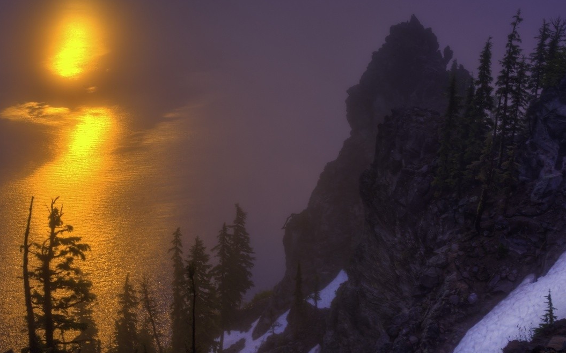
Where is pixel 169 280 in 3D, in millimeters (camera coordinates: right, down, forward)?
(-17166, 15681, 64179)

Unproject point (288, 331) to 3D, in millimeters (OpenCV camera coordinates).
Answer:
(760, 19785, 54862)

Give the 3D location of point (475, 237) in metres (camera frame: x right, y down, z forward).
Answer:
(13.37, 4.16, 29.41)

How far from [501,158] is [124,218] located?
164ft

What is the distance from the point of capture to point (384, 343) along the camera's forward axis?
29950 mm

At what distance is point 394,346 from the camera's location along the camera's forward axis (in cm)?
2797

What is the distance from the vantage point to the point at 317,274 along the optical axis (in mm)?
65471

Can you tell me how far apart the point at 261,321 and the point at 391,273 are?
92.0 feet

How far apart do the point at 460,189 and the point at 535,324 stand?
566 inches

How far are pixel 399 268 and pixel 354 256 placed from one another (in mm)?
8383

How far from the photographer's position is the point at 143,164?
77.1m

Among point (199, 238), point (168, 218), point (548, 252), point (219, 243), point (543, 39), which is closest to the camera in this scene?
point (548, 252)

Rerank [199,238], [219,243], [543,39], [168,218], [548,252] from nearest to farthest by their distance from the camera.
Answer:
[548,252] → [543,39] → [199,238] → [219,243] → [168,218]

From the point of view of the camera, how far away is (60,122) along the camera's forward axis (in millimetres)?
66785

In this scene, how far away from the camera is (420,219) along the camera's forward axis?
121 feet

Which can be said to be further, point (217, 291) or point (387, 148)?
point (217, 291)

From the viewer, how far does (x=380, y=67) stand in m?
78.2

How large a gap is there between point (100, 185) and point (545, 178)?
53675mm

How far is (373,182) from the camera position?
148 ft

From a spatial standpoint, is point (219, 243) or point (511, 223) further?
point (219, 243)

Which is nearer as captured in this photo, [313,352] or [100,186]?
[313,352]

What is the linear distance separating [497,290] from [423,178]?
13.8 metres

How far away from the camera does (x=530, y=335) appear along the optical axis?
20.4 meters
